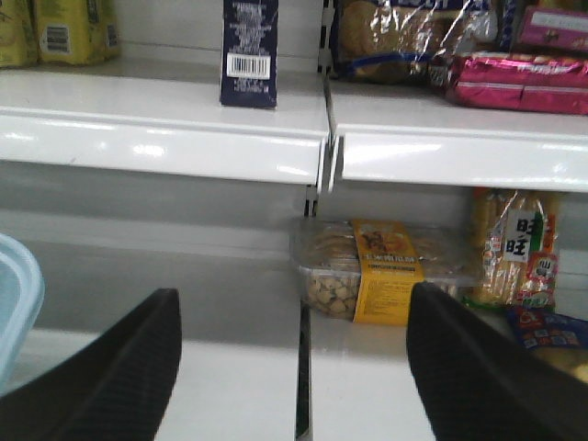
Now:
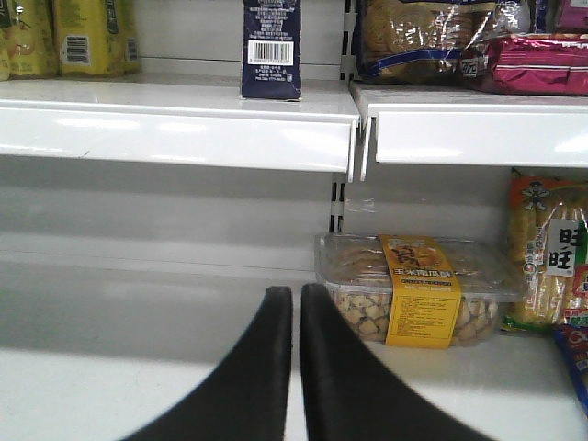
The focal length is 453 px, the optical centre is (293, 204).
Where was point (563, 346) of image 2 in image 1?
[514, 325]
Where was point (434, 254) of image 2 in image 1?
[400, 240]
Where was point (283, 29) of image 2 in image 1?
[261, 45]
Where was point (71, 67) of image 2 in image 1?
[51, 56]
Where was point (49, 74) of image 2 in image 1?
[29, 64]
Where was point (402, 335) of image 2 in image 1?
[369, 314]
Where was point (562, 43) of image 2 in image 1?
[518, 66]
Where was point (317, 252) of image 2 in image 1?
[292, 236]
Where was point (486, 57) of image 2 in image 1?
[449, 72]
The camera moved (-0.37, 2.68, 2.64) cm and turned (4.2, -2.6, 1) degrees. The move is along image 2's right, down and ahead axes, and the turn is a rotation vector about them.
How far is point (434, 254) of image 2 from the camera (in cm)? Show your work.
Match in image 1: (400, 240)
Lens distortion: small
Corrected for the turn = (400, 240) rotated by (-4.2, 2.6, -1) degrees = (424, 272)
Parallax in y = 272 - 254 = 18 px
Pixels from centre = 272 - 204 = 68 px
Depth = (focal length * move down - pixels from centre * move ahead) / parallax = (453 * 2.68 - 68 * 2.64) / 18 = (1214.04 - 179.52) / 18 = 1034.52 / 18 = 57.5 cm
